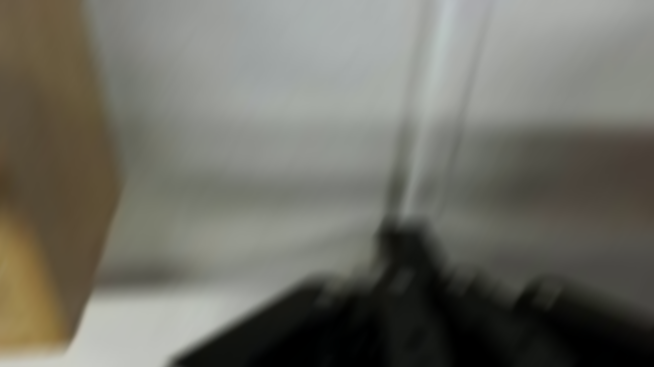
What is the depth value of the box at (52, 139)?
I'd estimate 9.6 centimetres.
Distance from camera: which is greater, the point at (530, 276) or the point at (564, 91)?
That would be the point at (530, 276).
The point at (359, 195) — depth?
Close to 16.5 centimetres.
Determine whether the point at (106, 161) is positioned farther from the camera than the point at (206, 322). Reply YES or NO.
NO
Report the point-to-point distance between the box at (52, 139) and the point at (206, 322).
10.6 centimetres or so.
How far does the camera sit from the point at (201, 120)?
The camera is 14.5 centimetres from the point at (201, 120).
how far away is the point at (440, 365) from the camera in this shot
The camera is 9.0 centimetres from the point at (440, 365).
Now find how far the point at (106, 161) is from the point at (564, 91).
approx 13.0 centimetres
